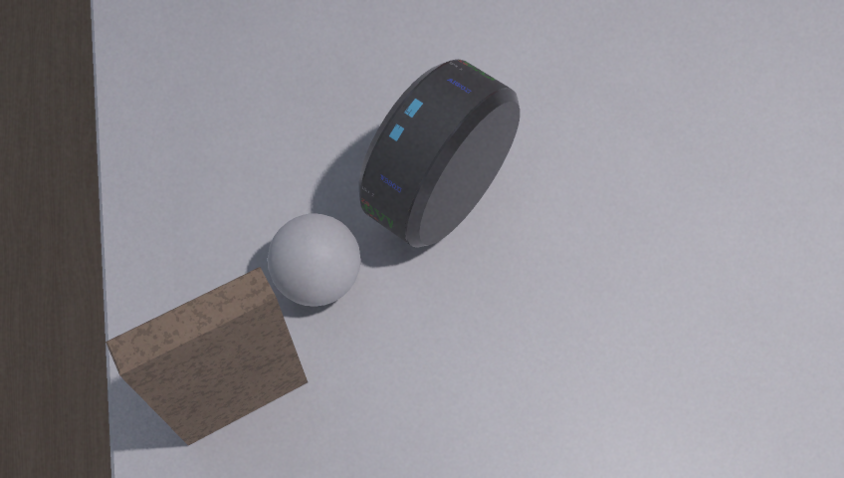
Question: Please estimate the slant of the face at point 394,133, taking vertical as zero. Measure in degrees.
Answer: 58

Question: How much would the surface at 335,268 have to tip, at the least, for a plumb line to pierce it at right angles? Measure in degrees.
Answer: 50

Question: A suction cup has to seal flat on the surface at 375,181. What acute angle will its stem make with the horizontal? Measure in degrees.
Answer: 27

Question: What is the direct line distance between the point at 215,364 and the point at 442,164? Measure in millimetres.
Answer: 121

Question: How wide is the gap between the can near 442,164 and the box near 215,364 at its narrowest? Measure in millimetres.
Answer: 65

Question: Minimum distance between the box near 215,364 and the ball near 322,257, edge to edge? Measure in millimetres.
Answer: 20

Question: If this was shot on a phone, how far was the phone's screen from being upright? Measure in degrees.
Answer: 62

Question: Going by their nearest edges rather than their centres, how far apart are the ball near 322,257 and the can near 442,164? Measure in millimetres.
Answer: 10

